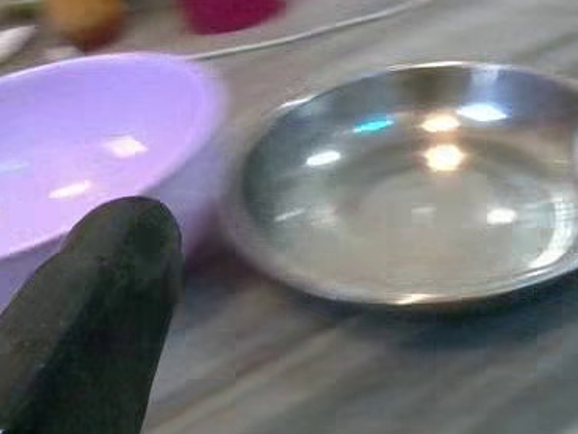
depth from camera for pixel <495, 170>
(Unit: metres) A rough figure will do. 0.26 m
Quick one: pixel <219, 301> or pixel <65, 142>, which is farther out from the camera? pixel <65, 142>
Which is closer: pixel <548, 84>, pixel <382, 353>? pixel <382, 353>
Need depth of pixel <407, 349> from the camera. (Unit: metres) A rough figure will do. 0.20 m
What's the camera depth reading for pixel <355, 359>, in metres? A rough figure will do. 0.20 m
